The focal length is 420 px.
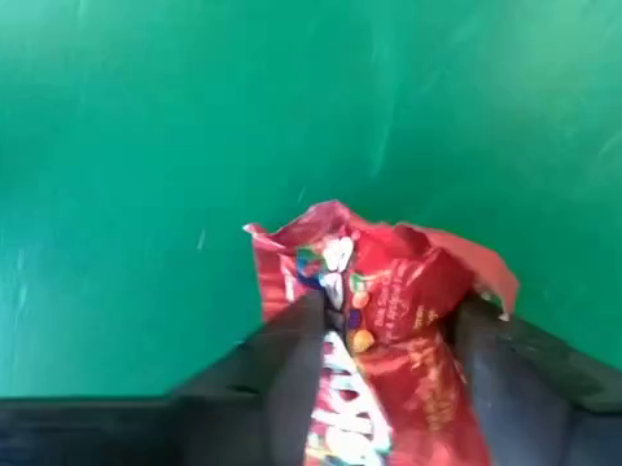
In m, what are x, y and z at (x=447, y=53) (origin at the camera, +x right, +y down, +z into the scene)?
(0.034, -0.044, 0.101)

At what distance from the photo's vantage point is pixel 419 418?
0.10m

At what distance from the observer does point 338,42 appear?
0.11 m

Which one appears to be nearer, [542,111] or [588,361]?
[588,361]

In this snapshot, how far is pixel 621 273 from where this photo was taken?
0.10 metres

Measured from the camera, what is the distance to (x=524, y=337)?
75 mm

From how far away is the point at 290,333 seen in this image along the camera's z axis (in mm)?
80

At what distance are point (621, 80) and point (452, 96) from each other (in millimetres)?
40

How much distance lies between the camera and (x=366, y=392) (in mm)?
98

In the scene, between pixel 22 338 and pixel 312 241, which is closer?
pixel 312 241

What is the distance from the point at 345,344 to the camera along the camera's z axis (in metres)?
0.10

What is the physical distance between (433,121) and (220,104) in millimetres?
57

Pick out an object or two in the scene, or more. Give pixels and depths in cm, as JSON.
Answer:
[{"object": "shiny red crinkly-wrapped candy", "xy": [369, 304], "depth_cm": 9.5}, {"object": "green counter", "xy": [130, 154], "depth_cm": 12.5}]

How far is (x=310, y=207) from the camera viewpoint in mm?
116

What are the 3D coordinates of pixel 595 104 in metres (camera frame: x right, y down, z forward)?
(0.069, -0.031, 0.095)

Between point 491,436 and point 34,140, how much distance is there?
144mm

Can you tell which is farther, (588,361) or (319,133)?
(319,133)
